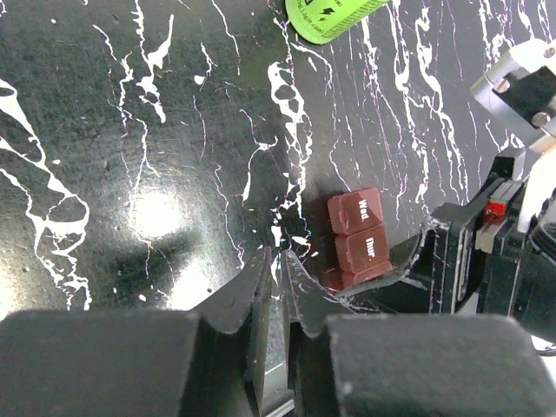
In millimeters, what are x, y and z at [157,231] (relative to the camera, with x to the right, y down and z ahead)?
(-69, 11, 192)

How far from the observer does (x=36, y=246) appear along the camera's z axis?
16.3 cm

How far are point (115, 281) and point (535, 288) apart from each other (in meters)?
0.205

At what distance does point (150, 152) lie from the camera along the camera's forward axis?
191 millimetres

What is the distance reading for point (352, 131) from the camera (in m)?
0.269

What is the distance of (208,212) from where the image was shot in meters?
0.208

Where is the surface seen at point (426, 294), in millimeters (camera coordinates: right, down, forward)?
(76, 43, 174)

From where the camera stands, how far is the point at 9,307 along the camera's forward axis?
15.8 centimetres

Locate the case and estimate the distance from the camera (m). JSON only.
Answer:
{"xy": [358, 239], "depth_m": 0.243}

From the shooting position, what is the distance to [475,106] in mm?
362

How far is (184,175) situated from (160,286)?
0.066 m

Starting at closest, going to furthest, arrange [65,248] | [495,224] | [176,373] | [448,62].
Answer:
[176,373]
[495,224]
[65,248]
[448,62]

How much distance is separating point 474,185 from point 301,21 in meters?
0.254

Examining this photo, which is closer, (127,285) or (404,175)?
(127,285)

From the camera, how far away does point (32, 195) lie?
6.40 inches

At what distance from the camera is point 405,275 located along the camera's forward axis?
0.172m

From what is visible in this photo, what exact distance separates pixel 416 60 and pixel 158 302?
300mm

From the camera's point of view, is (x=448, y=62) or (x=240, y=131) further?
(x=448, y=62)
